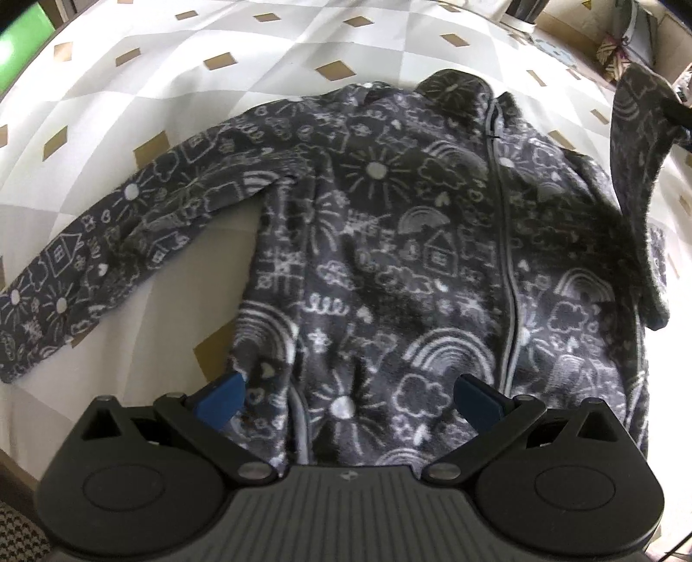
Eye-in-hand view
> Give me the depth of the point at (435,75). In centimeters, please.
About 29.5 cm.
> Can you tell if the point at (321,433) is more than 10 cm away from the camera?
yes
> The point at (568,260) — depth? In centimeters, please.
It's roughly 24.1 cm from the lens.
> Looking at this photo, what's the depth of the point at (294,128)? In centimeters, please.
24.2 cm, roughly.
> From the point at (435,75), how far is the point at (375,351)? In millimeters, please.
Straight line: 314 mm.
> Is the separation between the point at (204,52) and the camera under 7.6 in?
no
